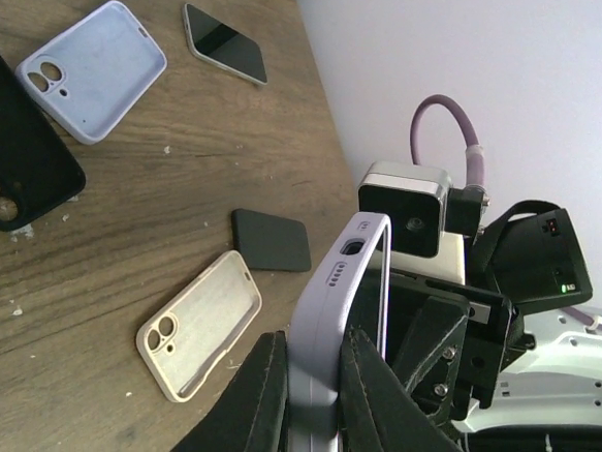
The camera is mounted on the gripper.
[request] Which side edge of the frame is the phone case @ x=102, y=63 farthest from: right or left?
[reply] right
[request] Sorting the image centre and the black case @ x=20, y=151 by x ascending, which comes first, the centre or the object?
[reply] the object
